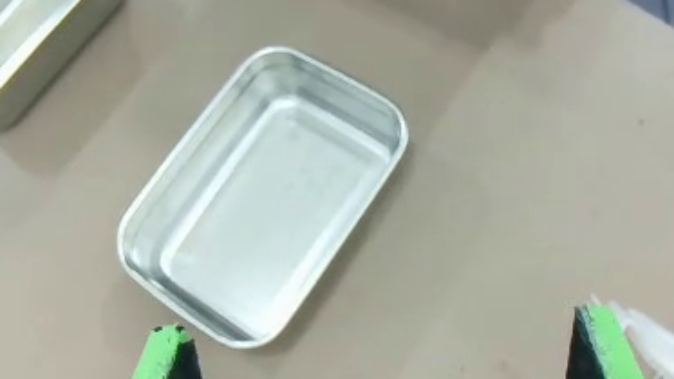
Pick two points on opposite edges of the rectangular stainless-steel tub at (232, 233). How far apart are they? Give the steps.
Actual size ≈ 12.7 cm
Opposite edges: (183, 138), (339, 246)
Size in the image = √((339 - 183)² + (246 - 138)²) = 190 px
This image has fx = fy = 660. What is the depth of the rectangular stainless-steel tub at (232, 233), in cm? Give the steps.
Depth = focal length · actual size / size in the image = 660 · 12.7 / 190 = 44.1 cm
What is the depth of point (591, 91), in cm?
47.5
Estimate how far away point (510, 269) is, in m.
0.431
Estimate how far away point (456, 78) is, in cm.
48.5
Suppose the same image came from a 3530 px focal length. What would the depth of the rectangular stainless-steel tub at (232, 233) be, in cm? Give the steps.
Depth = focal length · actual size / size in the image = 3530 · 12.7 / 190 = 236.0 cm
